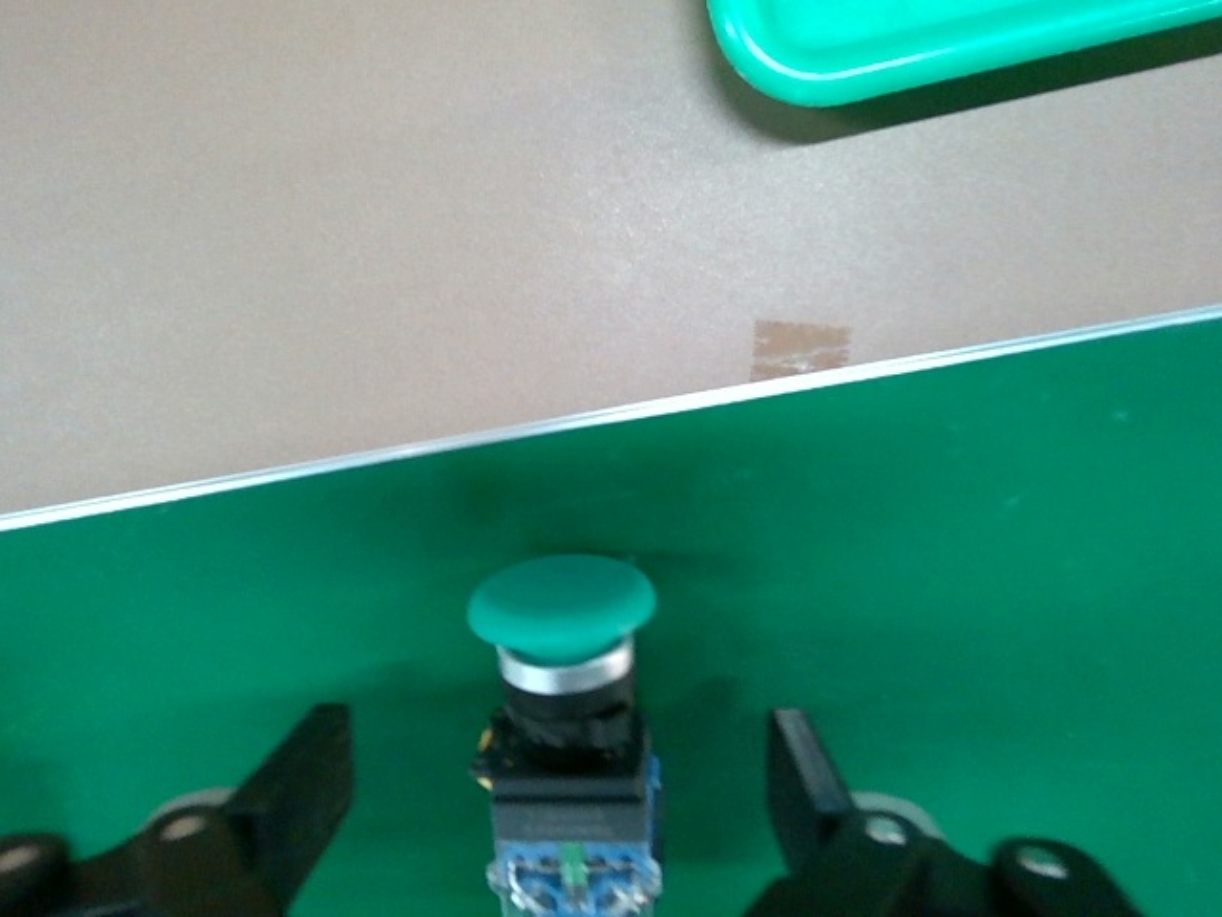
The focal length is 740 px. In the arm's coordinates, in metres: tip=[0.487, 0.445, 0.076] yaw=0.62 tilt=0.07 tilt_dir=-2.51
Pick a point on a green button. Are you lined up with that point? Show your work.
Green button: at (558, 610)
Where the gripper would land: (567, 730)
Error right in the image ≈ -0.001 m
Error up in the image ≈ 0.030 m
Image right, in the arm's axes = (cos(yaw), sin(yaw)) = (cos(0.62), sin(0.62)) = (0.814, 0.581)
Image up, in the arm's axes = (-sin(yaw), cos(yaw)) = (-0.581, 0.814)
Move = error right × image right + error up × image up = -0.001 × (0.814, 0.581) + 0.030 × (-0.581, 0.814) = (-0.018, 0.024) m
New position = tip + move = (0.487, 0.445) + (-0.018, 0.024) = (0.469, 0.469) m
Length of the move = √((-0.018)² + 0.024²) = 0.030 m
Lined up (within 0.02 m)? 0.030 ≥ 0.02, so no
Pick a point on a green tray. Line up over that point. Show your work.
Green tray: at (808, 52)
Where the gripper would land: (567, 730)
Error right in the image ≈ 0.062 m
Error up in the image ≈ 0.168 m
Image right, in the arm's axes = (cos(yaw), sin(yaw)) = (cos(0.62), sin(0.62)) = (0.814, 0.581)
Image up, in the arm's axes = (-sin(yaw), cos(yaw)) = (-0.581, 0.814)
Move = error right × image right + error up × image up = 0.062 × (0.814, 0.581) + 0.168 × (-0.581, 0.814) = (-0.047, 0.173) m
New position = tip + move = (0.487, 0.445) + (-0.047, 0.173) = (0.440, 0.618) m
Length of the move = √((-0.047)² + 0.173²) = 0.179 m
Lined up before moving (within 0.02 m)? 0.179 ≥ 0.02, so no
